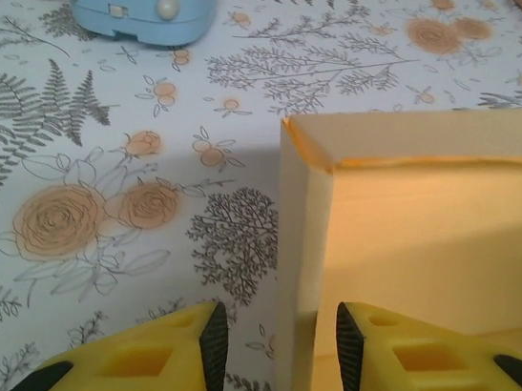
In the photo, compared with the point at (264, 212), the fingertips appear lower.
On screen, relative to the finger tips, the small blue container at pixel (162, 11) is higher.
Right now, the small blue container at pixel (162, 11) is 19.3 centimeters from the gripper tips.
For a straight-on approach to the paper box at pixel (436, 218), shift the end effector 5.5 centimeters right and 0.4 centimeters up.
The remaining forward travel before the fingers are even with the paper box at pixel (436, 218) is 4.2 centimeters.
